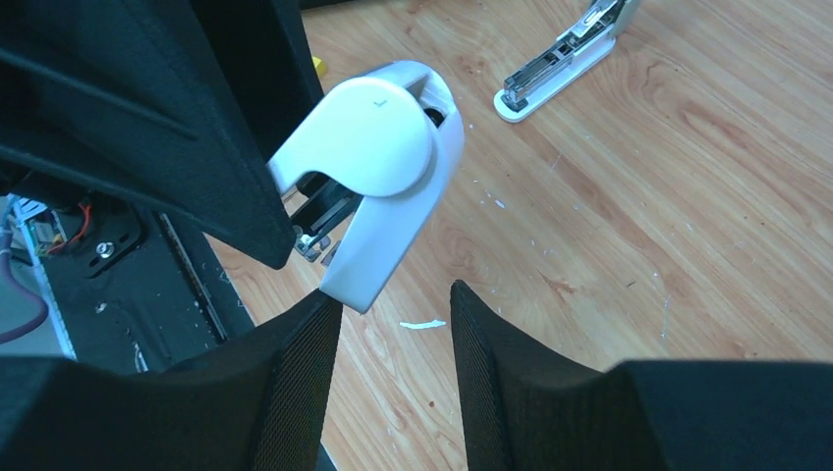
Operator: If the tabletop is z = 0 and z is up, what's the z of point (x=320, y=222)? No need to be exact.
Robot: 21cm
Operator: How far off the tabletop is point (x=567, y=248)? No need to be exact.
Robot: 0cm
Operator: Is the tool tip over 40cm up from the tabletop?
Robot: Nope
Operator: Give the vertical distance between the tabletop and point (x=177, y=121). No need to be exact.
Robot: 24cm
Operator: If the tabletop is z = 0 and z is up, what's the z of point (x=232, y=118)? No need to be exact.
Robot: 24cm
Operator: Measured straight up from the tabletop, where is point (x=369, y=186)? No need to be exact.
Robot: 23cm
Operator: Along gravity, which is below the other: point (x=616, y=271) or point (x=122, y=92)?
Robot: Point (x=616, y=271)
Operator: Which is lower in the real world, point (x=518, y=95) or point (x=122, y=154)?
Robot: Point (x=518, y=95)
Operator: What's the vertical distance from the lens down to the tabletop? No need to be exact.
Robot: 31cm
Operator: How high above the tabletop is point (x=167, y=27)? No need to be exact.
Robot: 26cm
